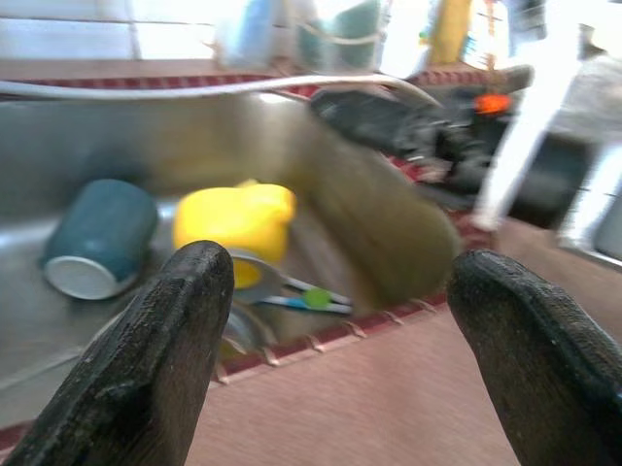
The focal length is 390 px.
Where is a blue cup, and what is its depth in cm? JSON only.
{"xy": [95, 249], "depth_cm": 32.2}
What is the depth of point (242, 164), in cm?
45.4
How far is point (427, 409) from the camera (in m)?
0.14
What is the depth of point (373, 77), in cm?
44.2
